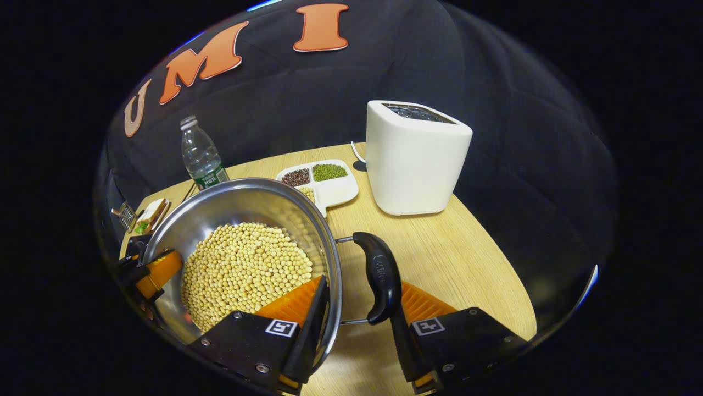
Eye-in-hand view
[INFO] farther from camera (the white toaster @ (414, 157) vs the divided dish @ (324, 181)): the divided dish
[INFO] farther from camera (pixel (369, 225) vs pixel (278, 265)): pixel (369, 225)
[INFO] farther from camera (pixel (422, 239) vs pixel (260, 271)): pixel (422, 239)
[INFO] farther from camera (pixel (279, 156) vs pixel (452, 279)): pixel (279, 156)
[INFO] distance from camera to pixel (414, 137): 18.1 centimetres
